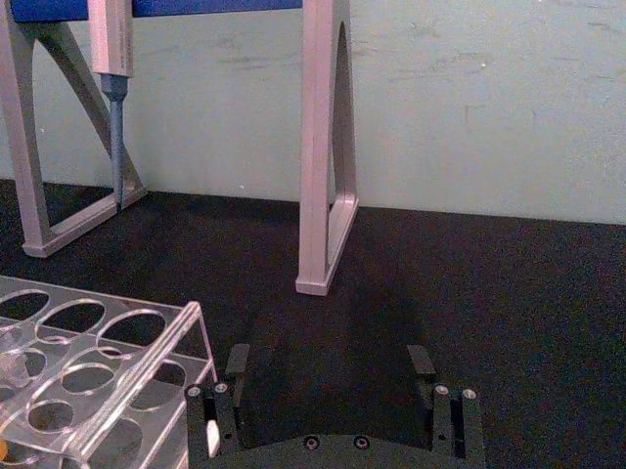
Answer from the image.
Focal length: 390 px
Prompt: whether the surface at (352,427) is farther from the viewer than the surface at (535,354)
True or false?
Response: false

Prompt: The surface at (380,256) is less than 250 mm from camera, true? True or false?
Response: false

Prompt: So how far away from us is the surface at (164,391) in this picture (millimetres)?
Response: About 233 mm from the camera.

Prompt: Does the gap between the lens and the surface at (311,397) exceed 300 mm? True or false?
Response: false

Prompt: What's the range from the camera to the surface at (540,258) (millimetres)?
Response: About 346 mm.

